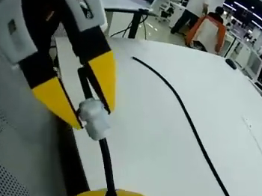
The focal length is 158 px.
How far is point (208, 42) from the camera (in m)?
2.343
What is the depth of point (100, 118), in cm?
11.8
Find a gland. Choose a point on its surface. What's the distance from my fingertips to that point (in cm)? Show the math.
Where the fingertips would meet: at (118, 193), depth ~ 12.5 cm
Gland: at (92, 118), depth ~ 11.8 cm
Ahead = object depth - fingertip depth = 11.8 - 12.5 = -0.7 cm
Right of the fingertips ~ -2.0 cm
Down from the fingertips ~ -6.4 cm
Distance = sqrt(ahead**2 + right**2 + down**2) = sqrt((-0.7)**2 + (-2.0)**2 + (-6.4)**2) = 6.7 cm
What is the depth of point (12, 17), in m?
0.076
